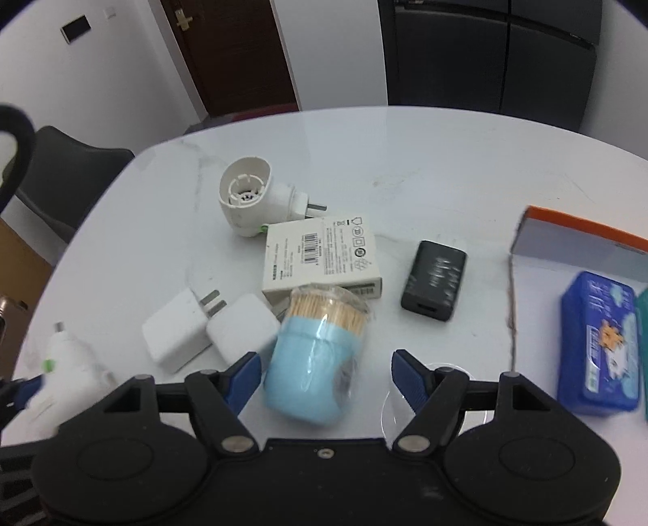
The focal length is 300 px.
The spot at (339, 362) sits 6 inches from the camera.
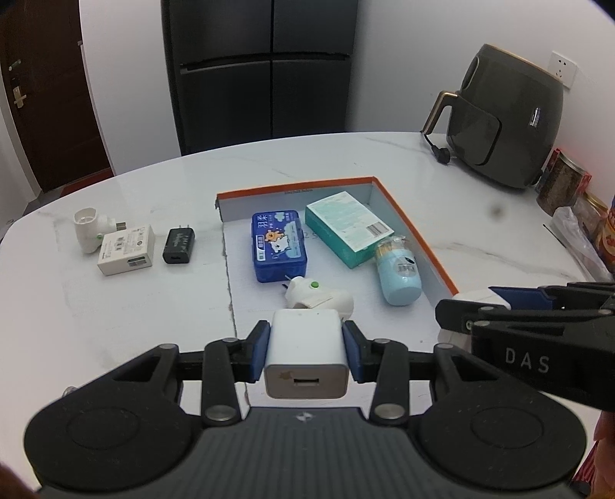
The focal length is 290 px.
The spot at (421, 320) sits 12 inches from the camera.
